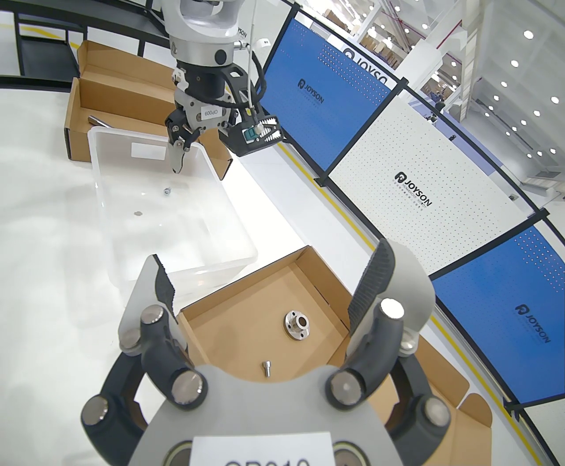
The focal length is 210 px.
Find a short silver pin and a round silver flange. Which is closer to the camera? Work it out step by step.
Short silver pin: at (265, 368), depth ≈ 31.4 cm
Round silver flange: at (295, 323), depth ≈ 37.4 cm
Comparison: 31.4 < 37.4
Answer: short silver pin
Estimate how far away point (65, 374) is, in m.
0.205
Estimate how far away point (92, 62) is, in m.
0.572
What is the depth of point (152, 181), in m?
0.422
